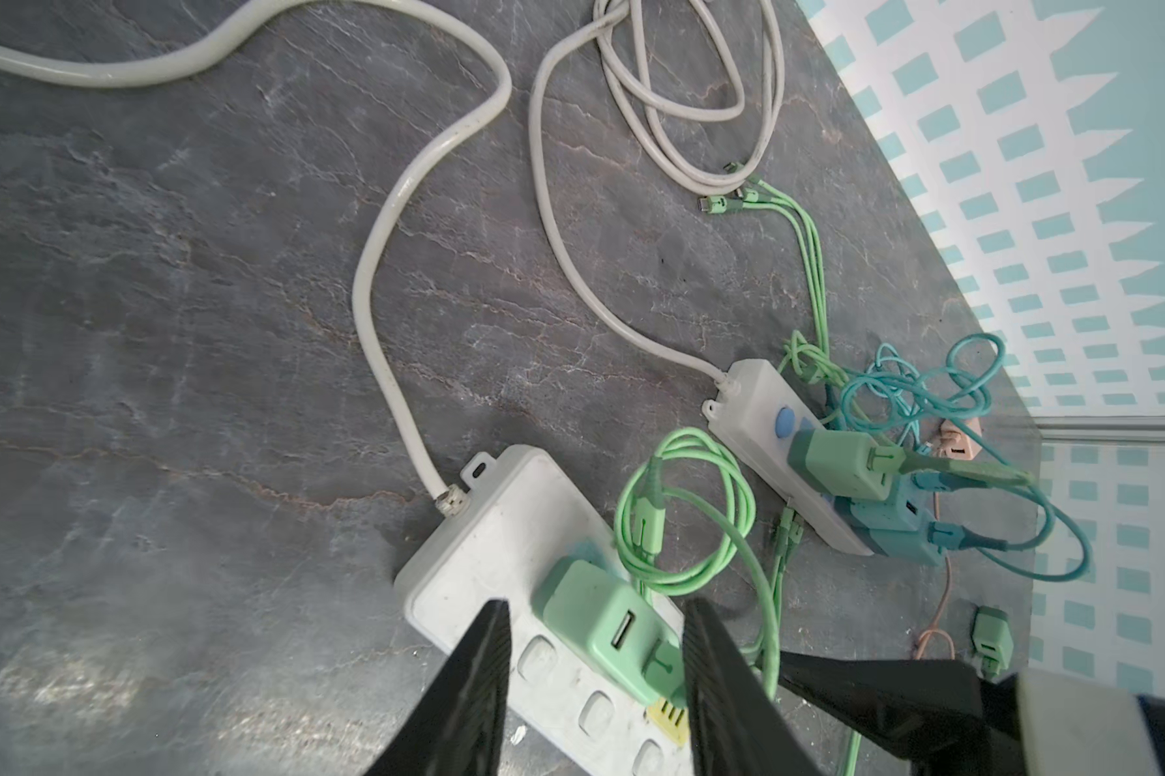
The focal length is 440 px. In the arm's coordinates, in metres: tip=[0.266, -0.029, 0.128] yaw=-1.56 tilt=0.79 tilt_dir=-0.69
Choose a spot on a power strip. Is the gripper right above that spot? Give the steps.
Power strip: pixel (526, 522)
Going straight down, the gripper lands at: (458, 540)
Error right in the picture ≈ 0.028 m
Error up in the picture ≈ 0.004 m
Picture right, in the arm's axes = (cos(yaw), sin(yaw)) = (cos(-1.56), sin(-1.56)) = (0.011, -1.000)
Picture up, in the arm's axes = (-sin(yaw), cos(yaw)) = (1.000, 0.011)
Move = error right * picture right + error up * picture up = 0.028 * (0.011, -1.000) + 0.004 * (1.000, 0.011) = (0.004, -0.028) m
Goal = tip + move = (0.266, -0.029) + (0.004, -0.028) = (0.270, -0.057) m
Distance to move = sqrt(0.004^2 + (-0.028)^2) = 0.028 m
Lined up (within 0.02 m)? 0.028 >= 0.02, so no
